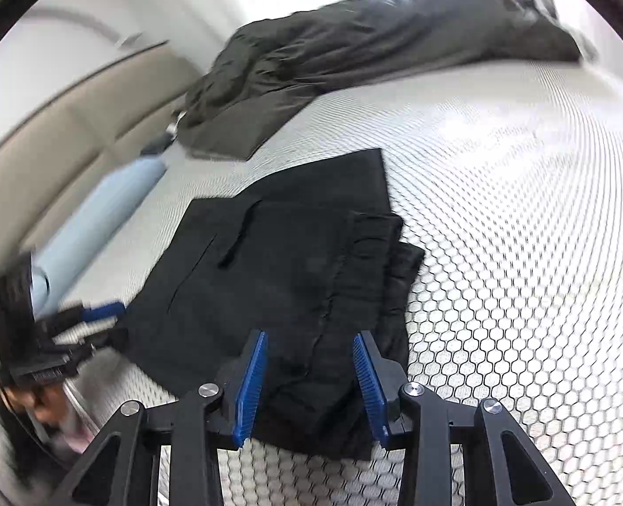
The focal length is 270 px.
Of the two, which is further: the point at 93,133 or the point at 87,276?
the point at 93,133

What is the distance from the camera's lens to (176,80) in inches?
75.42

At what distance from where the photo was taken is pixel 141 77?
161.4 cm

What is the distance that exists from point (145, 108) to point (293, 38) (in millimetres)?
1434

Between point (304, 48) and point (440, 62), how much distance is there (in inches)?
22.85

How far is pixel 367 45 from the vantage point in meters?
0.891

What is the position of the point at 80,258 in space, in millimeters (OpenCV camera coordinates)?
(-912, 4, 784)

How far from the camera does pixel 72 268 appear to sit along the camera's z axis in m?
0.752

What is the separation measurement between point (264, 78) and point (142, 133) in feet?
3.984

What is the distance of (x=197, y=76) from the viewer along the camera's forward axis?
6.935 feet

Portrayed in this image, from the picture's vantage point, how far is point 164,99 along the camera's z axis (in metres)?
1.799

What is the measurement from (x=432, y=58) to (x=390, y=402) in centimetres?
128.9

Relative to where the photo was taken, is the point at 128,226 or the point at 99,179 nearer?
the point at 128,226

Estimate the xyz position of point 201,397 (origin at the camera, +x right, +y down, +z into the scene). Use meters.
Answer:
(-0.032, 0.042, 0.066)

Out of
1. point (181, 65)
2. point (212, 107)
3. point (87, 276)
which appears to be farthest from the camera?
point (181, 65)

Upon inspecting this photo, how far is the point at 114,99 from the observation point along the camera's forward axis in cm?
140.8

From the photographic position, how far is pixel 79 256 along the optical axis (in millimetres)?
780

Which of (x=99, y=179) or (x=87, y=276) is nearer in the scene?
(x=87, y=276)

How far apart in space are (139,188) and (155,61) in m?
1.779

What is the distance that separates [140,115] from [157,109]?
0.182m

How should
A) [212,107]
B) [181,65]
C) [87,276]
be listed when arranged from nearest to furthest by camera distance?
[87,276], [212,107], [181,65]

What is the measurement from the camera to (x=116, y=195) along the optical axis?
3.143 feet

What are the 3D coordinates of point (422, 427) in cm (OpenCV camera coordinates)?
(2.8, 4.3, 5.3)
